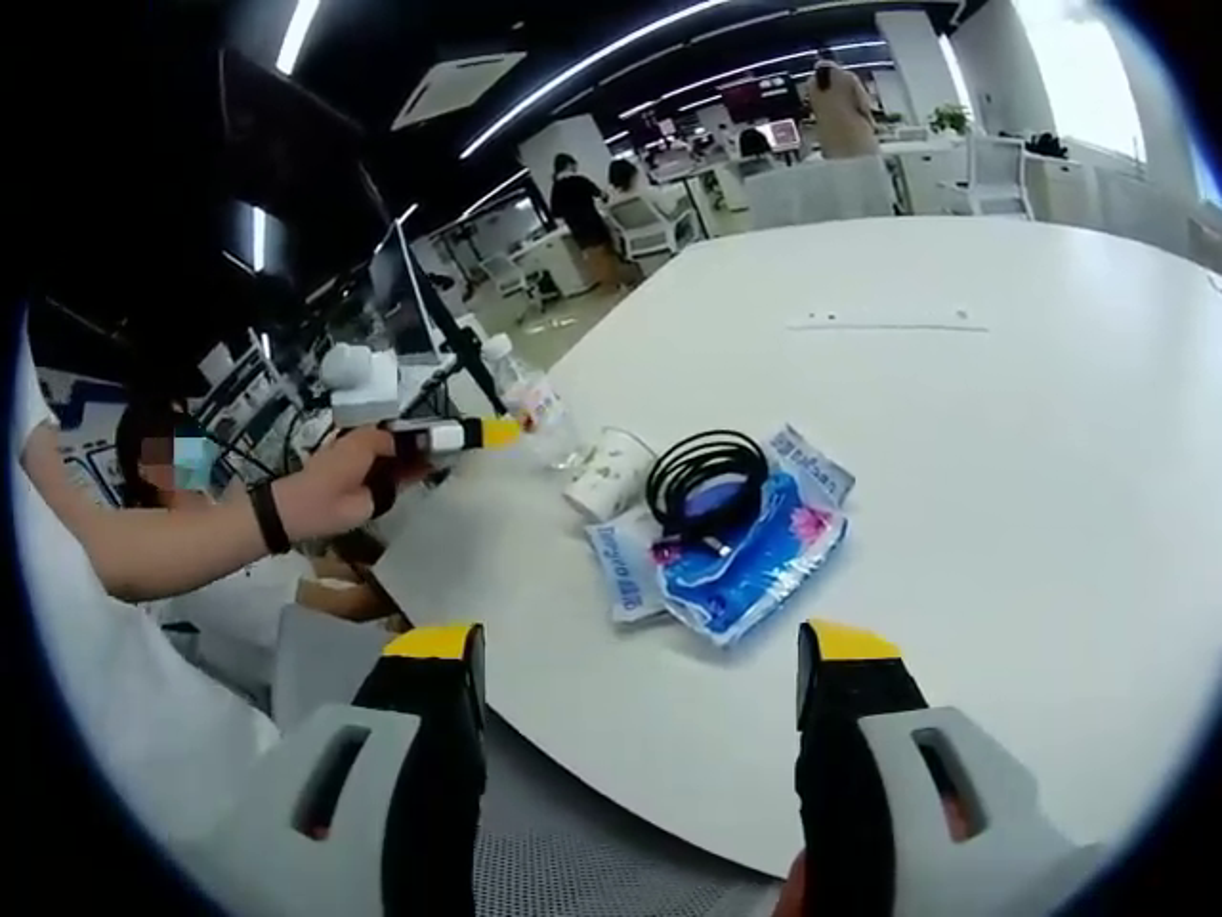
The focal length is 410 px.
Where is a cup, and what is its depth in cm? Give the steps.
Location: (608, 482)
Edge pixels: (586, 520), (638, 437)
Size in the image = √((638 - 586)² + (520 - 437)²) = 98 px
True size ≈ 8.9 cm
Depth = focal length × true size / size in the image = 410 × 8.9 / 98 = 37.2 cm
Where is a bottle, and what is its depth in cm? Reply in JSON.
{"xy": [527, 392], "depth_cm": 42.4}
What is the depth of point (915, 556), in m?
0.225
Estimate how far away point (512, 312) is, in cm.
462.3
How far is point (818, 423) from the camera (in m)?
0.366
